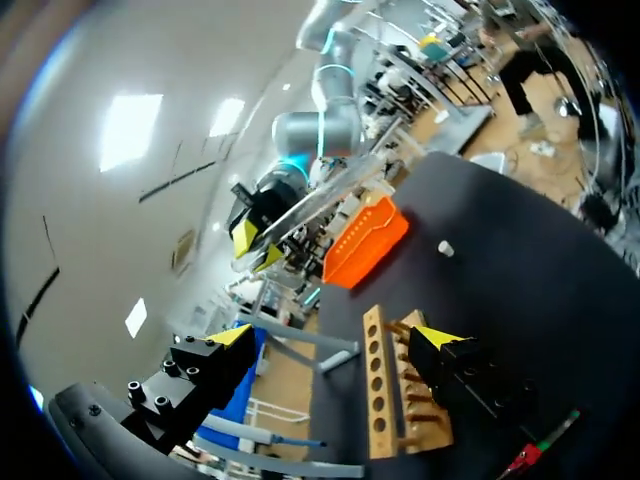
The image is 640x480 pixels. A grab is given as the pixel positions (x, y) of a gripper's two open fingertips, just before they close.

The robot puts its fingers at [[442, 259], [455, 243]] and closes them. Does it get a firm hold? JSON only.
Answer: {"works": true}

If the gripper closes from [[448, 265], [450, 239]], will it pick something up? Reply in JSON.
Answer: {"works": true}

